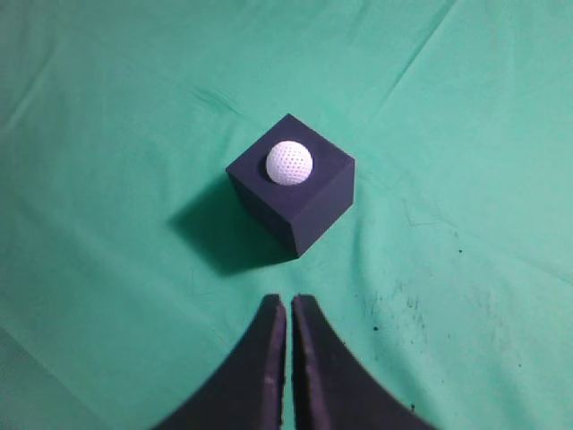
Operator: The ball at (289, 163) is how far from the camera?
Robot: 0.367 meters.
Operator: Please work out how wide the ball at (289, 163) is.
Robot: 0.040 meters.
